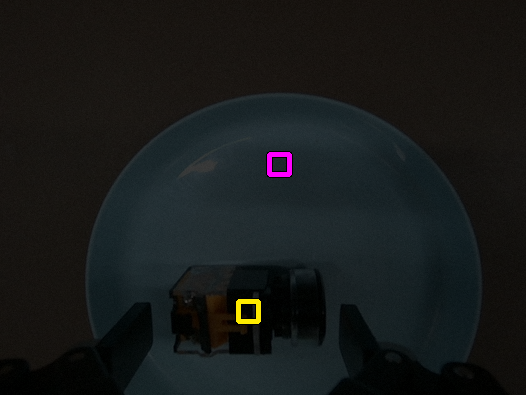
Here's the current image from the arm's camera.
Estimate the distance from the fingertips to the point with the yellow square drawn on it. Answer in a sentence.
From the end effector fingertips to the point with the yellow square drawn on it it is 3 centimeters.

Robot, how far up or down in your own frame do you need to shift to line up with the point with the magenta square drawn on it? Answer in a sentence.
For the arm to point straight at the point with the magenta square drawn on it, its up/down shift in the gripper's own frame is 8 centimeters up.

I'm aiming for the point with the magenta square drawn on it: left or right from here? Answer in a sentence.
Horizontally, the point with the magenta square drawn on it is offset from the gripper to the right.

